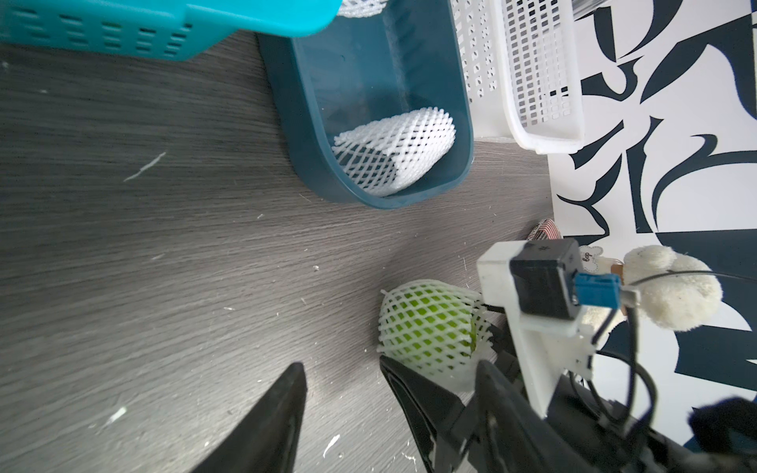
For the arm to point straight at the dark blue bin at (310, 123), its up/down shift in the gripper's own frame is 7 cm up.
For the fingertips to be even with the dark blue bin at (310, 123), the arm must advance 8 cm.
I need to move sideways to line up with the dark blue bin at (310, 123), and the move is 4 cm to the left.
The left/right gap between the gripper fingers and the netted fruit at (427, 323) measures 3 cm to the right.
